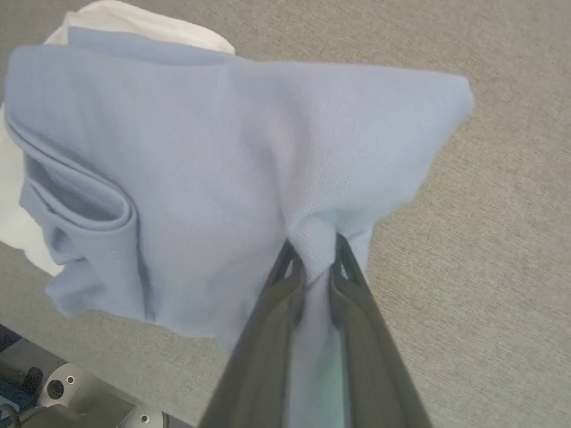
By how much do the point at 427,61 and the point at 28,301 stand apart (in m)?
0.328

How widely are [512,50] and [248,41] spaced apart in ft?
0.625

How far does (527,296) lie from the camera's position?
19.1 centimetres

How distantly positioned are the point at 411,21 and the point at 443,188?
12.1 centimetres

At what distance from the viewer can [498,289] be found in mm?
191

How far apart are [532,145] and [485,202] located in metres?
0.055

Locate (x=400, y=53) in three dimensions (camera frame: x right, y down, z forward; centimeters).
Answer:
(8.0, -11.2, 19.7)

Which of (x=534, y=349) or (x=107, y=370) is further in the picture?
(x=107, y=370)

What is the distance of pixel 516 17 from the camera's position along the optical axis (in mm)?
200

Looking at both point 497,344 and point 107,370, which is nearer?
point 497,344

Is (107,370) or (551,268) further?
(107,370)

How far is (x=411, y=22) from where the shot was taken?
198mm

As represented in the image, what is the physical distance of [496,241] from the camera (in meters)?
0.192

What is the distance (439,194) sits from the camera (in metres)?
0.193

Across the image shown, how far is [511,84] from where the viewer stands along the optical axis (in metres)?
0.196

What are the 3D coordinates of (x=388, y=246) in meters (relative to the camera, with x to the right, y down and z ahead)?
(0.070, 0.022, 0.193)

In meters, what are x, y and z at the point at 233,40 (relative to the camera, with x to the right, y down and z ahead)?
(-0.035, -0.117, 0.198)

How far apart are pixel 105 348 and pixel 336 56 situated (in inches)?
10.41

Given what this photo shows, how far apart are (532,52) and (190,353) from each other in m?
0.331

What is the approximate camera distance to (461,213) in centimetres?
19.2

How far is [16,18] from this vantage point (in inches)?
7.97
